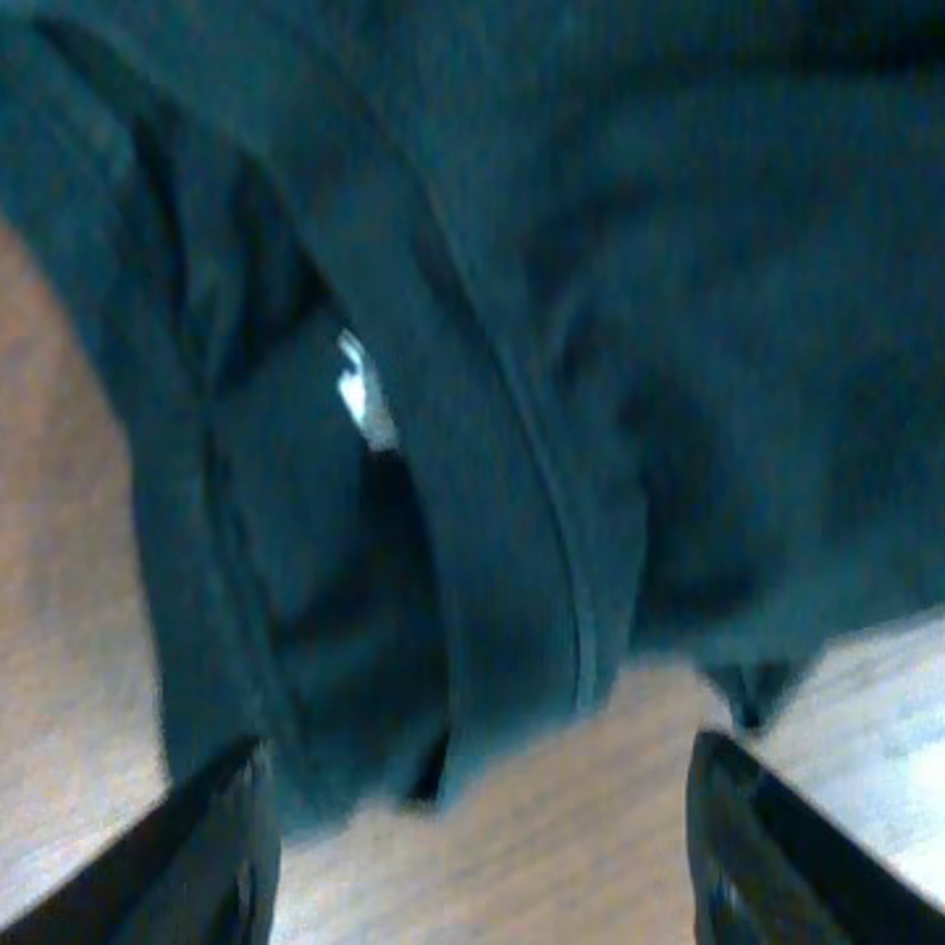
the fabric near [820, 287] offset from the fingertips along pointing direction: 6.8 centimetres
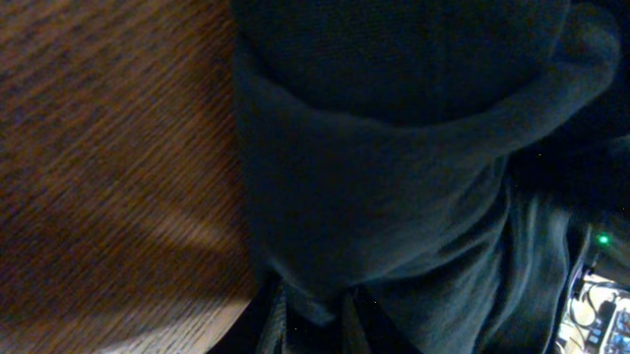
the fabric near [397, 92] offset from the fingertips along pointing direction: 0.6 centimetres
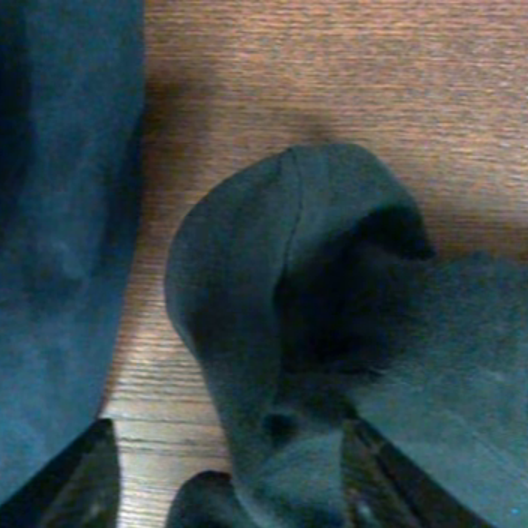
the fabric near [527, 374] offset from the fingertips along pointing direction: 4.4 centimetres
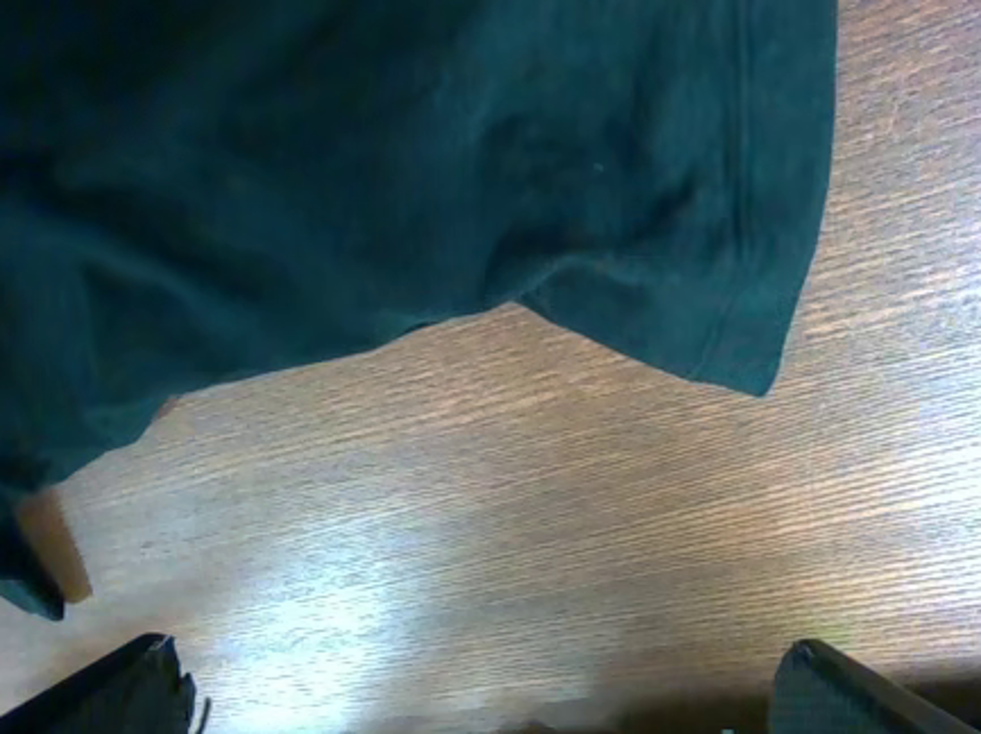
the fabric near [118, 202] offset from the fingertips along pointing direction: 18.3 centimetres
